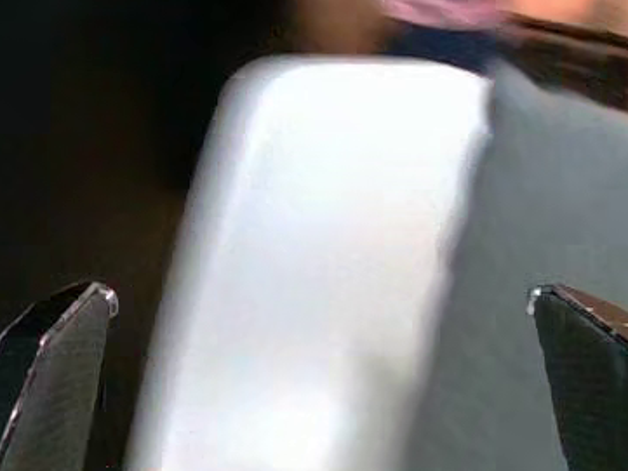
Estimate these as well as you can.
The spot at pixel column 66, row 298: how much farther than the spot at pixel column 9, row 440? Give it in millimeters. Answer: 27 millimeters
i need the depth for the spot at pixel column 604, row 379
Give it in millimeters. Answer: 92 millimeters
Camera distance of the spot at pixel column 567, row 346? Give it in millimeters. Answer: 104 millimeters
